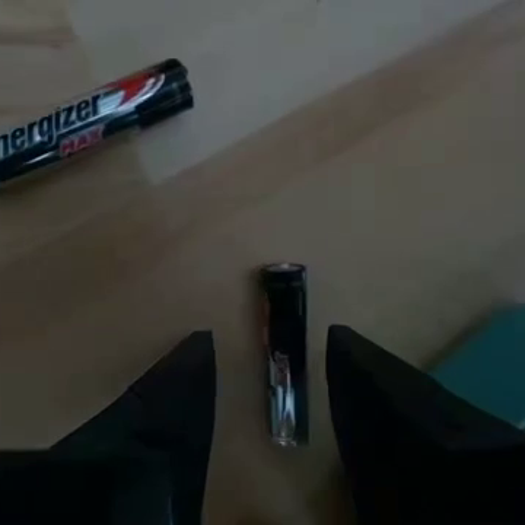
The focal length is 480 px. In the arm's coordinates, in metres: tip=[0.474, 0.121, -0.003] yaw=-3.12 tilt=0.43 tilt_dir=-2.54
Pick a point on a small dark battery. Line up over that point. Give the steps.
Small dark battery: at (283, 315)
Where the gripper would land: (262, 345)
Gap right in the image ~ 0.004 m
Gap up in the image ~ 0.007 m
Image right, in the arm's axes = (cos(yaw), sin(yaw)) = (cos(-3.12), sin(-3.12)) = (-1.000, -0.022)
Image up, in the arm's axes = (-sin(yaw), cos(yaw)) = (0.022, -1.000)
Move = gap right * image right + gap up * image up = 0.004 * (-1.000, -0.022) + 0.007 * (0.022, -1.000) = (-0.004, -0.007) m
New position = tip + move = (0.474, 0.121) + (-0.004, -0.007) = (0.470, 0.114) m
Distance to move = sqrt((-0.004)**2 + (-0.007)**2) = 0.008 m
Lined up before moving (within 0.02 m)? 0.008 < 0.02, so yes
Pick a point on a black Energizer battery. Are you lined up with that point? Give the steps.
Black Energizer battery: at (79, 124)
Where the gripper would land: (262, 345)
Gap right in the image ~ -0.039 m
Gap up in the image ~ 0.046 m
Image right, in the arm's axes = (cos(yaw), sin(yaw)) = (cos(-3.12), sin(-3.12)) = (-1.000, -0.022)
Image up, in the arm's axes = (-sin(yaw), cos(yaw)) = (0.022, -1.000)
Move = gap right * image right + gap up * image up = -0.039 * (-1.000, -0.022) + 0.046 * (0.022, -1.000) = (0.040, -0.045) m
New position = tip + move = (0.474, 0.121) + (0.040, -0.045) = (0.514, 0.076) m
Distance to move = sqrt(0.040**2 + (-0.045)**2) = 0.060 m
Lined up (within 0.02 m)? 0.060 >= 0.02, so no
